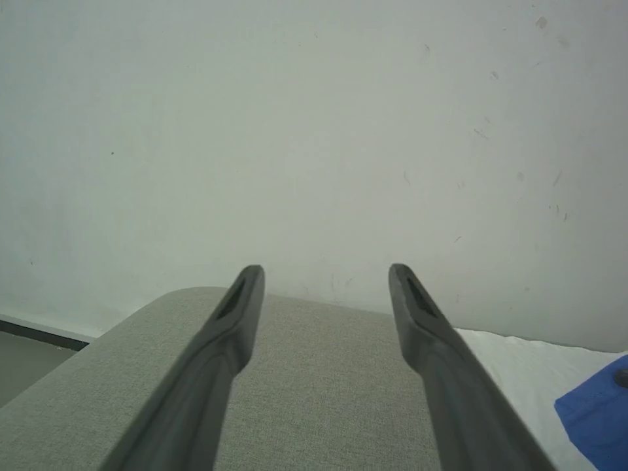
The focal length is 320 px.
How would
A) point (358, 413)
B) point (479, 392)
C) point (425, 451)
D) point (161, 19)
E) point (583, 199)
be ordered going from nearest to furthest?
point (479, 392)
point (425, 451)
point (358, 413)
point (583, 199)
point (161, 19)

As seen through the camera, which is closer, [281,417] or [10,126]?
[281,417]

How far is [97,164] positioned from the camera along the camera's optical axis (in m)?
0.738

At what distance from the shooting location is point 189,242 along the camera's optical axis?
0.745 meters

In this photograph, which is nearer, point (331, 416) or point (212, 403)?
point (212, 403)

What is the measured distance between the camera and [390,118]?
56.8 centimetres

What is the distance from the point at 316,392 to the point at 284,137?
1.480 feet

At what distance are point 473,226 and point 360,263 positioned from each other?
230 millimetres

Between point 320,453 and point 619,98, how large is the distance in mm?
669

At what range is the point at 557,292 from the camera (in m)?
0.591

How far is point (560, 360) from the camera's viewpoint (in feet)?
1.453

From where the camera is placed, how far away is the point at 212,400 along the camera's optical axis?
0.070 m

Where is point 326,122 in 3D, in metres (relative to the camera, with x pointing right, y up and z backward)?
(0.021, 0.210, -0.596)

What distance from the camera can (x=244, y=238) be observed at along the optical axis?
71.0 centimetres

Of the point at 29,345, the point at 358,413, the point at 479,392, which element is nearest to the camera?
the point at 479,392

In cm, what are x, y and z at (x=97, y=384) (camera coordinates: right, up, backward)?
(-23.8, -16.4, -37.1)

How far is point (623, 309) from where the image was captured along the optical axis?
1.871 ft

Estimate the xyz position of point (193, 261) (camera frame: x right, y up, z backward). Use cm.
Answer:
(-27.3, -6.0, -75.8)

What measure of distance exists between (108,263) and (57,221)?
6.26 inches

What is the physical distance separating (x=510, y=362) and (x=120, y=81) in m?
0.849

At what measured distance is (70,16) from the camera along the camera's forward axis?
0.643 m

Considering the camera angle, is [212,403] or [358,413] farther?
[358,413]

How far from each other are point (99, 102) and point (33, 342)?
0.761 metres
